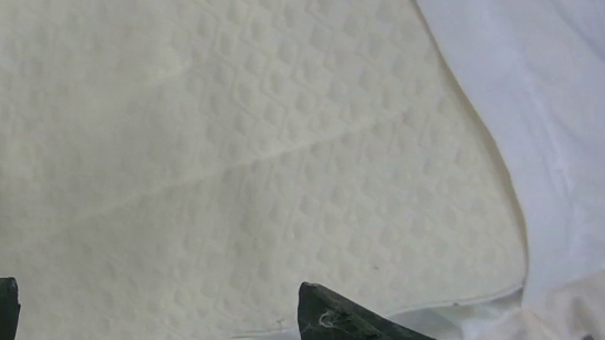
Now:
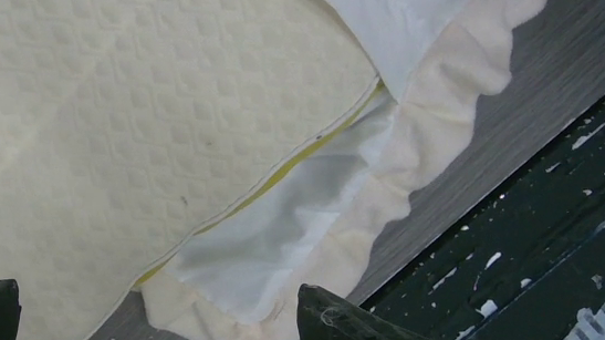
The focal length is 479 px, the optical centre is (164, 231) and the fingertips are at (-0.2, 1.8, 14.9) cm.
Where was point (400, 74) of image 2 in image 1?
[541, 288]
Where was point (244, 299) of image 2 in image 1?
out of view
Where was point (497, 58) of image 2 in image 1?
out of view
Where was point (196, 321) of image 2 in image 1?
out of view
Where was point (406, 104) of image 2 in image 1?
[526, 311]
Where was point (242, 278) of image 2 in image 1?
out of view
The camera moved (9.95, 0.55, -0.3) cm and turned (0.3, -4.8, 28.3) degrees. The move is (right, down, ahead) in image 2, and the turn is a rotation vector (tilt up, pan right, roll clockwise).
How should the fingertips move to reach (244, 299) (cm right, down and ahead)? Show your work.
Match in image 1: out of view, so can't triangulate
Estimated depth ≈ 31.7 cm
Right of the camera = (x − centre x) × depth ÷ focal length = (244 − 164) × 31.7 ÷ 479 = 5.3 cm
Down from the camera = (y − centre y) × depth ÷ focal length = (299 − 231) × 31.7 ÷ 479 = 4.5 cm
Offset = (right, down, depth) − fingertips = (5.3, 4.5, 31.7) − (-0.2, 1.8, 14.9) = (5.5, 2.7, 16.8) cm
Between the fingers? no
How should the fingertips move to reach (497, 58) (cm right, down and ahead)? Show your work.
Match in image 1: out of view, so can't triangulate
Estimated depth ≈ 25.5 cm
Right of the camera ≈ 18.0 cm
Down from the camera ≈ -9.3 cm
Offset = (right, down, depth) − fingertips = (18.0, -9.3, 25.5) − (-0.2, 1.8, 14.9) = (18.2, -11.1, 10.6) cm
Between the fingers? no
